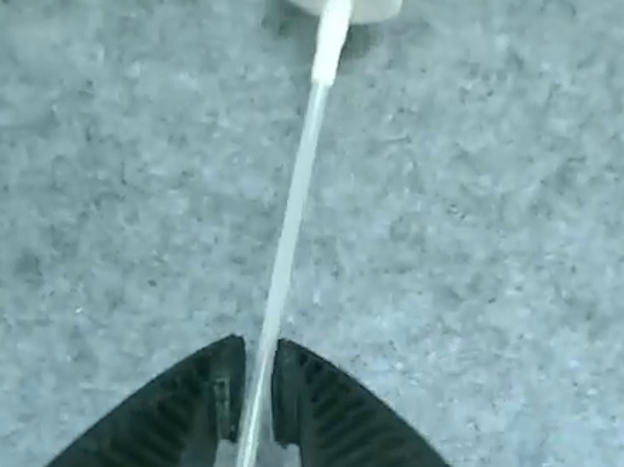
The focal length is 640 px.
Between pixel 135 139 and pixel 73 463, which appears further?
pixel 135 139

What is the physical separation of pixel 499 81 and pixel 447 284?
0.044 metres

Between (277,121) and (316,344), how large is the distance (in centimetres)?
4.7

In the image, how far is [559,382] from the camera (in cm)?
13.8

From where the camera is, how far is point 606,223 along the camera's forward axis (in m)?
0.138

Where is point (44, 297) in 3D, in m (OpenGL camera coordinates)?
(-0.054, -0.013, -0.128)

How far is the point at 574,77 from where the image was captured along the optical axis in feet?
0.448

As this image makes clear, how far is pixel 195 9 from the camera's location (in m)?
0.130

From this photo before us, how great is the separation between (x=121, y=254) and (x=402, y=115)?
0.212 feet

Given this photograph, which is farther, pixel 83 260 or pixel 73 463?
pixel 83 260

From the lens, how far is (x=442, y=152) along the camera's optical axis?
5.30 inches

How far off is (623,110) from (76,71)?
0.114 metres

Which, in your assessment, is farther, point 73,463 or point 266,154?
point 266,154

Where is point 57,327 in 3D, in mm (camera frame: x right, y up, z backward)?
(-51, -19, -129)

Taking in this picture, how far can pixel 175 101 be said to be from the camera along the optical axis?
0.130 m

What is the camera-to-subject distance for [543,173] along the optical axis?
0.137 meters

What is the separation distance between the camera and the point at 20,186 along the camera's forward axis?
0.419 feet

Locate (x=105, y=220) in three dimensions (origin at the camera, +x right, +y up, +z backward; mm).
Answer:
(-42, 3, -129)

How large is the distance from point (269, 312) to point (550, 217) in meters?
0.063

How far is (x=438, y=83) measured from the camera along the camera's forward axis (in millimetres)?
134
